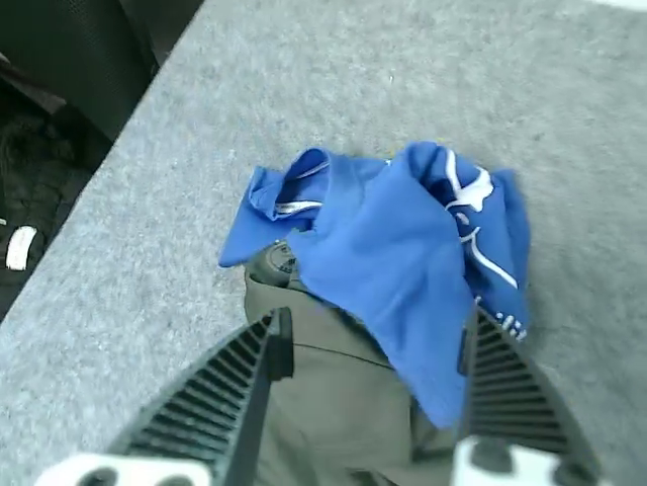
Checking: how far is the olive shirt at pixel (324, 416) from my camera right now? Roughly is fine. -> About 27 cm.
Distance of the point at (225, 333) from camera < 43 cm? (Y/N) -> Y.
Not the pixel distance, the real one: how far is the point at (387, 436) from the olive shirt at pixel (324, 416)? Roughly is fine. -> About 4 cm.
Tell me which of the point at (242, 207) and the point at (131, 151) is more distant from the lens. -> The point at (131, 151).
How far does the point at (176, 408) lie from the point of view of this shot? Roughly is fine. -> About 9 cm.
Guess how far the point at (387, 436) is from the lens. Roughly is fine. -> About 27 cm.
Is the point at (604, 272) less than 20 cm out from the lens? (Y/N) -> N.
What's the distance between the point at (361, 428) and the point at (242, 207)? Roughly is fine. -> About 17 cm.
